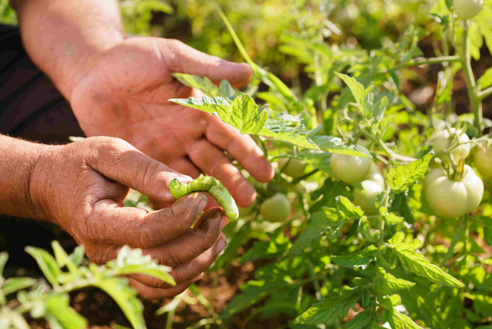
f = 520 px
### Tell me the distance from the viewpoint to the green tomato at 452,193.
Looks like 53.6cm.

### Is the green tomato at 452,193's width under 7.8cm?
Yes

